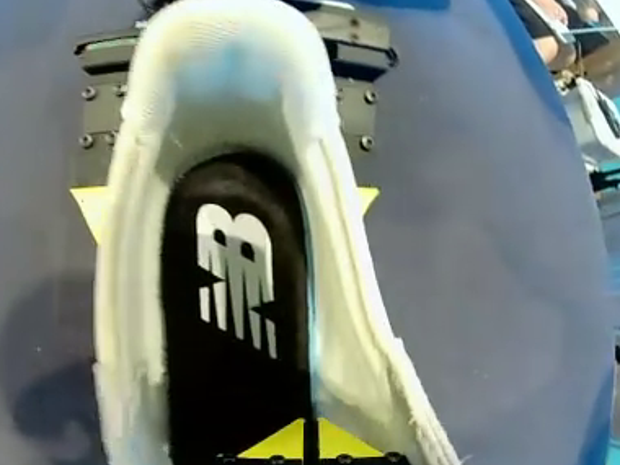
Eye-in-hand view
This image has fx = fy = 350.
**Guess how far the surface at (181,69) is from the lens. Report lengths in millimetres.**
67 mm

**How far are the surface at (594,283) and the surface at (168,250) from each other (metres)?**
0.361 m

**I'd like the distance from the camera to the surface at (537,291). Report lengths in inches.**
8.7 in

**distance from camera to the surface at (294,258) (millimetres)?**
129 mm

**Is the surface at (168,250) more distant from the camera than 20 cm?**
no

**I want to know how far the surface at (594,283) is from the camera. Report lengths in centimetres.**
25.4 cm

